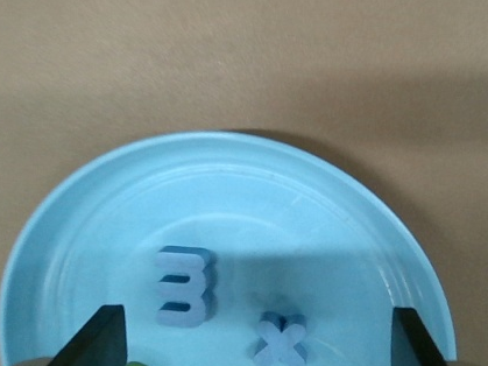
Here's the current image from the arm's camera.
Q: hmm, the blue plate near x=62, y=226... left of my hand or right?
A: left
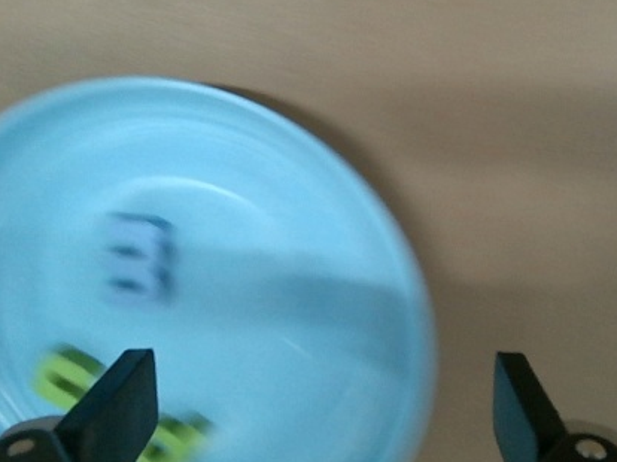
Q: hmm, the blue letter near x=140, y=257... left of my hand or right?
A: left
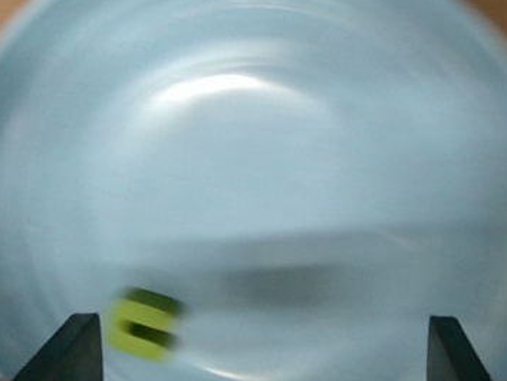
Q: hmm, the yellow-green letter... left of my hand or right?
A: left
